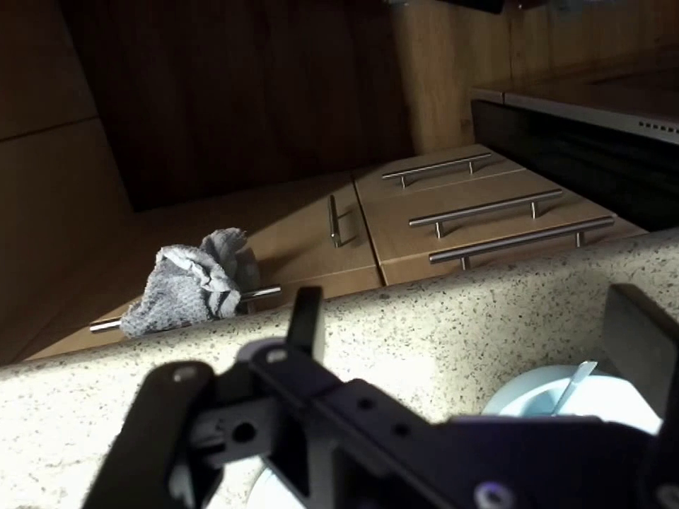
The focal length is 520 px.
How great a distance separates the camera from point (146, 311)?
543 millimetres

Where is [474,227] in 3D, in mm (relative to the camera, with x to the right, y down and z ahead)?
(172, -34, 653)

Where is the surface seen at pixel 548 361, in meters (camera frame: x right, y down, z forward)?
(0.206, 0.106, 0.499)

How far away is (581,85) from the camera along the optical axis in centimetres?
85.9

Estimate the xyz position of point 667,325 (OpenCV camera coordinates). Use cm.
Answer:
(8.2, 1.8, 12.6)

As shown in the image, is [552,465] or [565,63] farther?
[565,63]

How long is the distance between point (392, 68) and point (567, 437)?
1.14 metres

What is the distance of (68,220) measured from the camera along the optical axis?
903 mm

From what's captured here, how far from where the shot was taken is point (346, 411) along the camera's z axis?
0.293 feet

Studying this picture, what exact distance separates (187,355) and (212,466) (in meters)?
0.39

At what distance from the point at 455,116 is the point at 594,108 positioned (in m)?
0.54

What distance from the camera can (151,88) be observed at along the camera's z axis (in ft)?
3.67

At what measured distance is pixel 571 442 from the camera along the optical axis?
0.09 m

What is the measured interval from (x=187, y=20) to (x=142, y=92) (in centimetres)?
17.6

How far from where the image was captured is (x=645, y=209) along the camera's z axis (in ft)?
1.86

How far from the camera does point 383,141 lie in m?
1.19

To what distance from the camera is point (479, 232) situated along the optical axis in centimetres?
63.3

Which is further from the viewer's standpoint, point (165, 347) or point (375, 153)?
point (375, 153)

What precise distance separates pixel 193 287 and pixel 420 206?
1.286 feet

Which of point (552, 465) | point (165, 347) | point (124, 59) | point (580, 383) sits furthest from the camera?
point (124, 59)

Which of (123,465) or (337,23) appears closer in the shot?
(123,465)

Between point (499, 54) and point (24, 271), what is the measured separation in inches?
39.33

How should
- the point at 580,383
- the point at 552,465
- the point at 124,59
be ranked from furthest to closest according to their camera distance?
the point at 124,59, the point at 580,383, the point at 552,465
